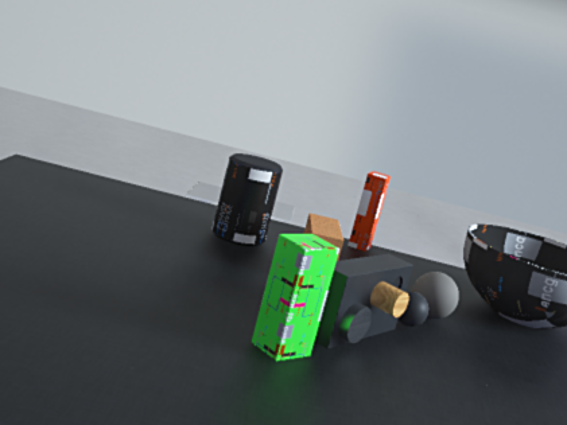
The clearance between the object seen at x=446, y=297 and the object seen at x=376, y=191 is 0.199 meters.
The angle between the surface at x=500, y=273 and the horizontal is 80 degrees.
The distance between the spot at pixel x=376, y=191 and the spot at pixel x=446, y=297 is 0.266 meters.
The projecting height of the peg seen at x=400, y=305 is 0.030 meters.
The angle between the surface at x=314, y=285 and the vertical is 0 degrees.
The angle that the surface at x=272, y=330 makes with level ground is 90 degrees.
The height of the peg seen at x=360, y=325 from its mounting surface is 0.011 meters.
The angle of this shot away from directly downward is 76 degrees.
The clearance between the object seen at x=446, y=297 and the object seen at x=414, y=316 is 0.009 meters.
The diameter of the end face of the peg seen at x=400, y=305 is 0.027 meters.
